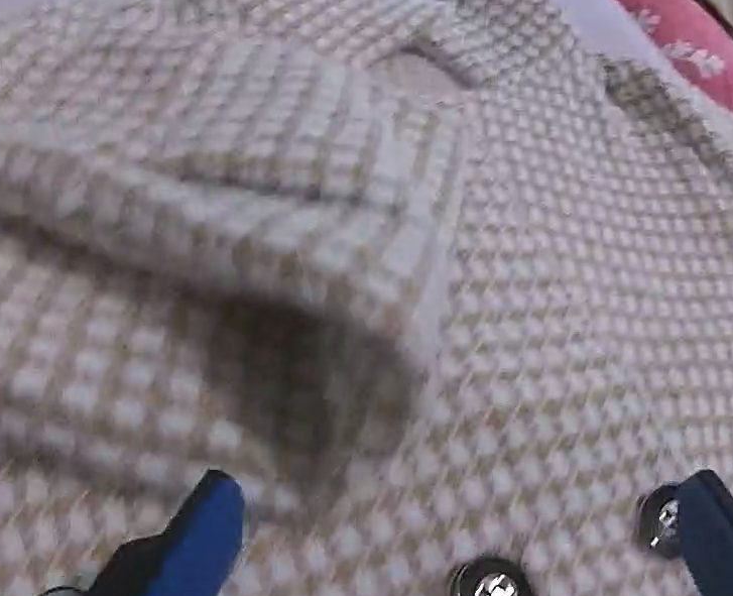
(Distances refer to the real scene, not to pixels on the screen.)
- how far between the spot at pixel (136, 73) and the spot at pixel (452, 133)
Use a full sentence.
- Measured in 3D, the distance from the spot at pixel (136, 73) to the spot at pixel (452, 133) is 128 millimeters.
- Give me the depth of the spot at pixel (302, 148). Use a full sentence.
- The spot at pixel (302, 148) has a depth from the camera of 187 millimeters.
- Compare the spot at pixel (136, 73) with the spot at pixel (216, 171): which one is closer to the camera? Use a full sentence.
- Of the two, the spot at pixel (136, 73) and the spot at pixel (216, 171), the one nearest the camera is the spot at pixel (216, 171).
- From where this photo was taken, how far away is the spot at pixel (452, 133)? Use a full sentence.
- The spot at pixel (452, 133) lies at roughly 245 millimeters from the camera.
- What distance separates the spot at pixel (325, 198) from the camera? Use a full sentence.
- In camera coordinates, the spot at pixel (325, 198) has a depth of 178 millimeters.
